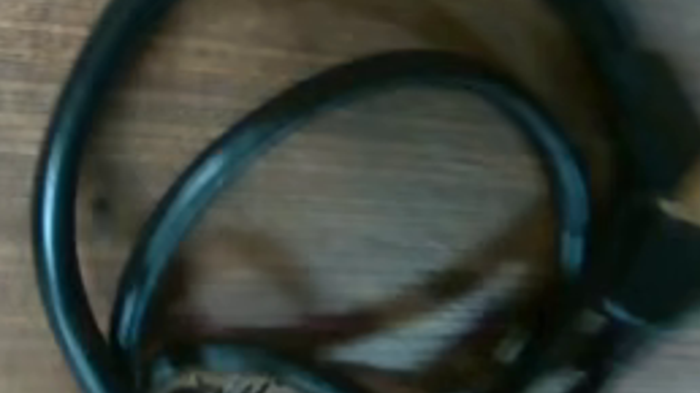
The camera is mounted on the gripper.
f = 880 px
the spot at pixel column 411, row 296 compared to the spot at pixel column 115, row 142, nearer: The spot at pixel column 115, row 142.
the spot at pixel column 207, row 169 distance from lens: 0.14 meters.
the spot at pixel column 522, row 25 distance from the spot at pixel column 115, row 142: 0.07 meters.
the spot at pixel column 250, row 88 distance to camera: 0.14 meters.
